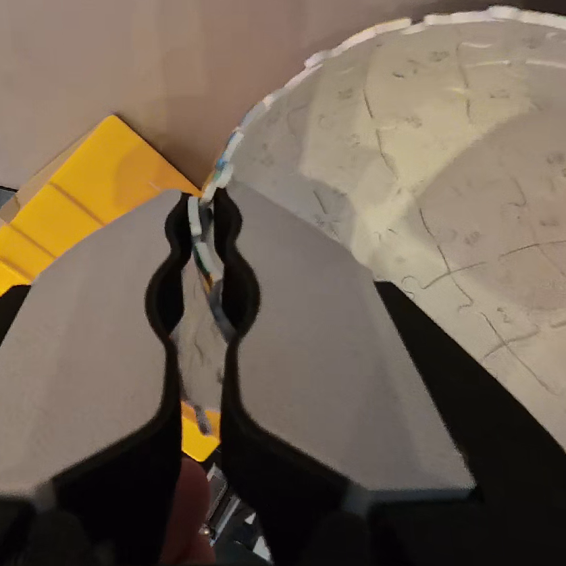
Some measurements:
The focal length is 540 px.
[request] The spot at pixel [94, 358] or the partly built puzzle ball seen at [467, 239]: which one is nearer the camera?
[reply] the spot at pixel [94, 358]
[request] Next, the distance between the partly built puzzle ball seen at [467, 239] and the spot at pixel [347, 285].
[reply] 9.5 cm
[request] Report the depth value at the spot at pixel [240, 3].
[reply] 16.3 cm
